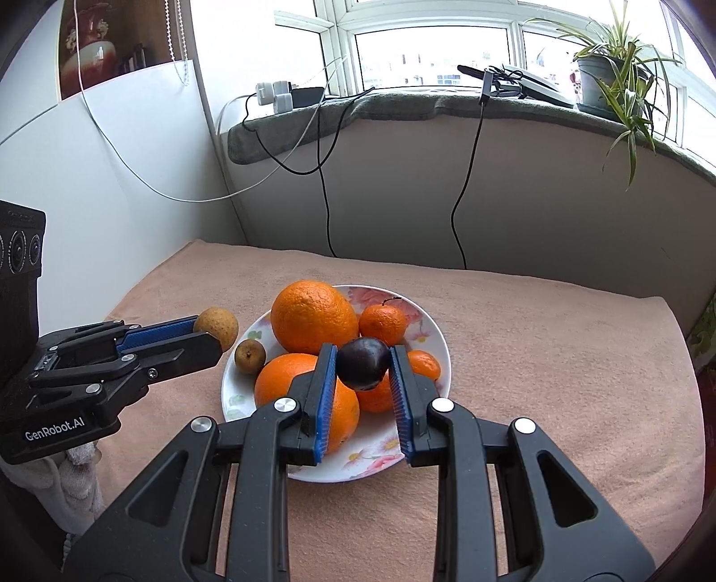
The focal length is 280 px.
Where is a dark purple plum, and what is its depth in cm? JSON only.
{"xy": [362, 364], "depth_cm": 10.9}
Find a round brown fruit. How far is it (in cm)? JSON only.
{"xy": [217, 327], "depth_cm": 12.9}
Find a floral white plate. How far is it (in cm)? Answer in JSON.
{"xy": [436, 340], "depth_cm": 20.1}
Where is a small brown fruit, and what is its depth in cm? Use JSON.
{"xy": [249, 357], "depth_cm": 19.7}
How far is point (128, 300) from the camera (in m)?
0.359
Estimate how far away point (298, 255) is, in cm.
38.3
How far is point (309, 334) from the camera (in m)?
0.184
